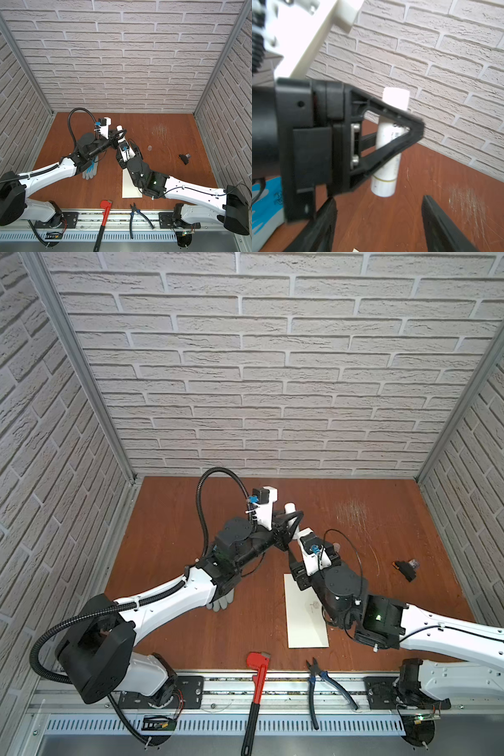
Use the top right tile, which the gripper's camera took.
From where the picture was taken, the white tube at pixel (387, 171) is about 12.8 cm away.
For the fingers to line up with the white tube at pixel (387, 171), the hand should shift 0.8 cm to the right.
